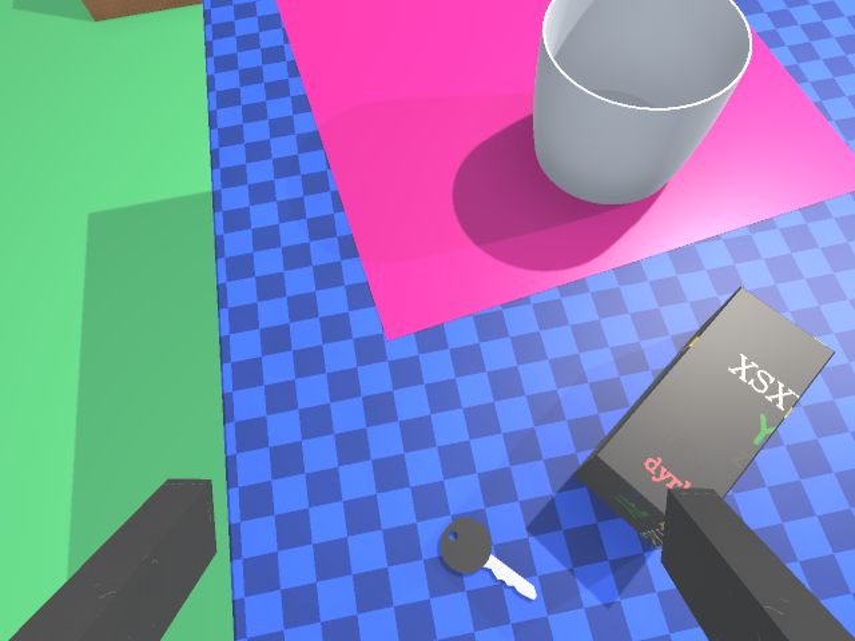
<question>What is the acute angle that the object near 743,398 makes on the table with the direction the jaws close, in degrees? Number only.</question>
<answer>47</answer>
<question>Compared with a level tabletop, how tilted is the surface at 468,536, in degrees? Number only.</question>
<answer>0</answer>
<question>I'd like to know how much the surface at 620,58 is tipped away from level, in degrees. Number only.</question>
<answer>83</answer>
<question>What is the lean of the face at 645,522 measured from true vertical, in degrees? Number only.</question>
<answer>0</answer>
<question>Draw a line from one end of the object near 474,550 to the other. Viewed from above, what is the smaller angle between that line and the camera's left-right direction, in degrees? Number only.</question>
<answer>19</answer>
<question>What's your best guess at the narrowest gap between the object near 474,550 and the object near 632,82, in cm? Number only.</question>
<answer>18.9</answer>
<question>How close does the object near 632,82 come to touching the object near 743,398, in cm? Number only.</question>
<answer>7.7</answer>
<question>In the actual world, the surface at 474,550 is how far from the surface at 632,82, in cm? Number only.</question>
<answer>29.2</answer>
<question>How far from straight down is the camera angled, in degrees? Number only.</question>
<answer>24</answer>
